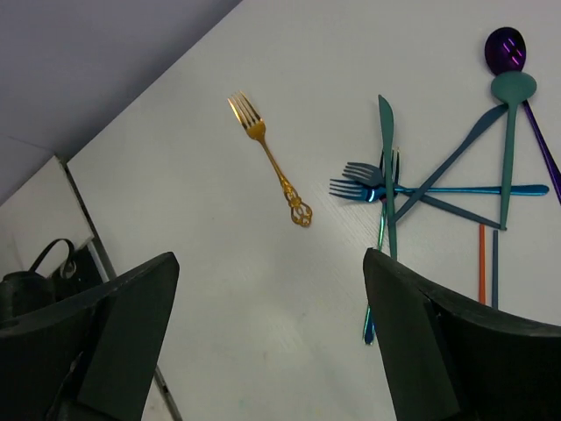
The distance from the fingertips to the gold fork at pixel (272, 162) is 300 millimetres.
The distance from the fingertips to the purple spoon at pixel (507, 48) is 359 millimetres.
